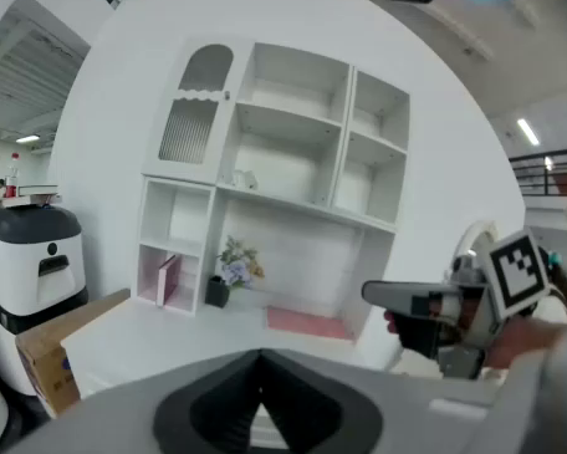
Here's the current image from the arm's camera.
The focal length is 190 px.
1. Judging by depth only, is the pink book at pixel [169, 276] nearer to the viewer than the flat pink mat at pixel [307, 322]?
yep
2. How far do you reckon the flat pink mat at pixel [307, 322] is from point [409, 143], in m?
0.912 m
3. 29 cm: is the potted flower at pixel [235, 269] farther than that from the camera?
yep
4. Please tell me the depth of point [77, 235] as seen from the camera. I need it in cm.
58.8 cm
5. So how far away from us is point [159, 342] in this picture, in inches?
16.7 in
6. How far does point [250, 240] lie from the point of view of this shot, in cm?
89.2 cm
